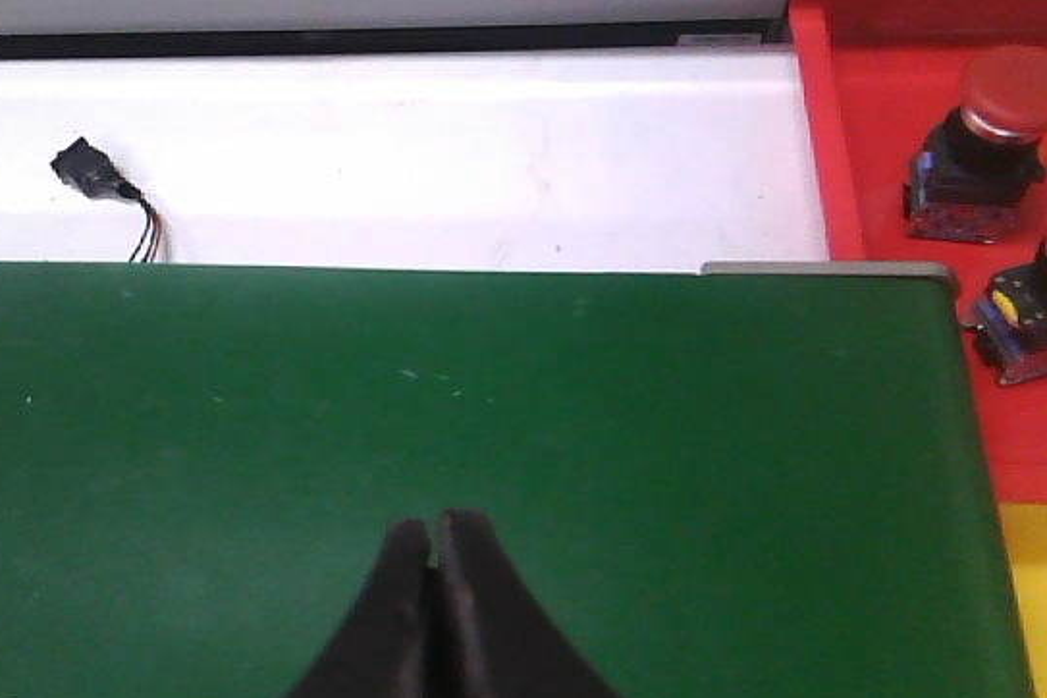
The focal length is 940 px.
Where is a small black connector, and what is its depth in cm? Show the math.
Location: (83, 168)
Opposite edges: (63, 152), (127, 199)
Size in the image = sqrt((127 - 63)**2 + (199 - 152)**2) = 79 px
True size ~ 3.6 cm
Depth = focal length * true size / size in the image = 940 * 3.6 / 79 = 42.8 cm
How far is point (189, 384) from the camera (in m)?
0.30
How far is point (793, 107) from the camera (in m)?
0.42
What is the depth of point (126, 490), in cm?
28.7
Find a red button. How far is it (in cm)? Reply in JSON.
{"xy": [1005, 83], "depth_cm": 31.7}
